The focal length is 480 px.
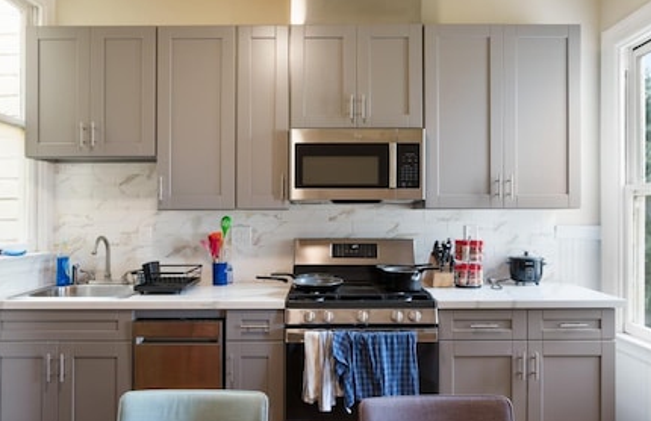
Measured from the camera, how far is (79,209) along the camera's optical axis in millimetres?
2922

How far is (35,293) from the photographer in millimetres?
2615

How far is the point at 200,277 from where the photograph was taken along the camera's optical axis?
291 cm

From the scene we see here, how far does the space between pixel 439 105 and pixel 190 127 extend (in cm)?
137

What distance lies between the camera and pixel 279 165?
2623 millimetres

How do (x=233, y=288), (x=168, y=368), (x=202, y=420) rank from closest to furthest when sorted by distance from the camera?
(x=202, y=420) → (x=168, y=368) → (x=233, y=288)

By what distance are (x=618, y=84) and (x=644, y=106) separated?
0.21 metres

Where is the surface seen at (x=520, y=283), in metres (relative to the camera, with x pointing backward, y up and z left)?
(-2.78, -0.42, -1.12)

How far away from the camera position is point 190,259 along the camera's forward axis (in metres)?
2.94

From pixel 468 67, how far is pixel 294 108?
98 centimetres

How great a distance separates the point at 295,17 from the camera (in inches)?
105

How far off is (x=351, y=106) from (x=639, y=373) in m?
2.07

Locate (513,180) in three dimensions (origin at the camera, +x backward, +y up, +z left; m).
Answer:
(-2.65, 0.16, -1.04)

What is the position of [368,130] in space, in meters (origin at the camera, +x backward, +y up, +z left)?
(-2.60, 0.43, -0.23)

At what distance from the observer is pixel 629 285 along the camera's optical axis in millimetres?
2718

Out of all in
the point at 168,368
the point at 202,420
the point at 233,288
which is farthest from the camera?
the point at 233,288

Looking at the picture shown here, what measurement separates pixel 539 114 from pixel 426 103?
634 mm

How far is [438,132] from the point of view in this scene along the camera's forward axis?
2630 millimetres

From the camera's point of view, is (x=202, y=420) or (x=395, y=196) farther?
(x=395, y=196)

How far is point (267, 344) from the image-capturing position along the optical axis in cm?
233

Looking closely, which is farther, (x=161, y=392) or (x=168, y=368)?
(x=168, y=368)

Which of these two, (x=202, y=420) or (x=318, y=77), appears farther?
(x=318, y=77)

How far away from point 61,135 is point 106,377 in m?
1.32
